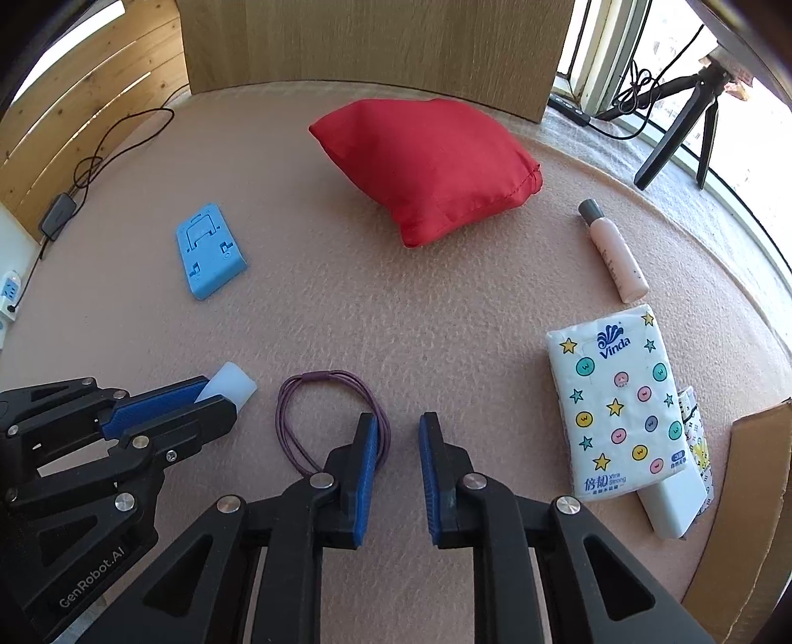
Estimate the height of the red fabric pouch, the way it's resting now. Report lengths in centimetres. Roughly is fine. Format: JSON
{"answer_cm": 5}
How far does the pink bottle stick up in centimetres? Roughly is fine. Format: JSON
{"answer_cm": 2}
